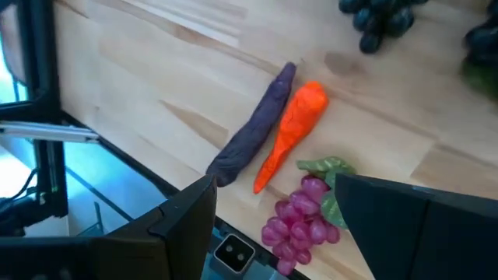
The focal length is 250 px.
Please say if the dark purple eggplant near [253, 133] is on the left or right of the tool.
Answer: left
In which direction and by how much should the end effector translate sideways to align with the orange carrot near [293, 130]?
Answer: right by 27 millimetres
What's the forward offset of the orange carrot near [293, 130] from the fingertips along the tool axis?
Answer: approximately 135 millimetres
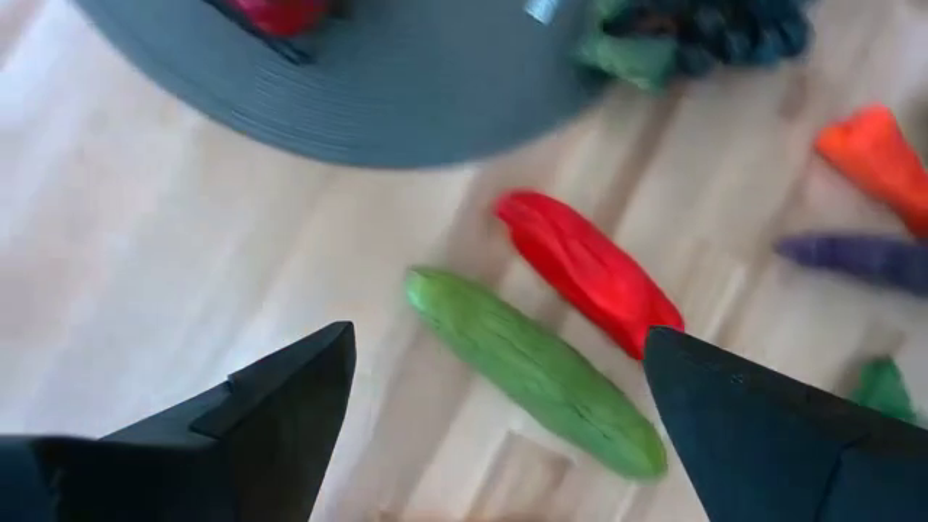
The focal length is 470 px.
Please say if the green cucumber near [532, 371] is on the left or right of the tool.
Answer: right
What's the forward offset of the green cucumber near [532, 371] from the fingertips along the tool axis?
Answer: approximately 105 millimetres
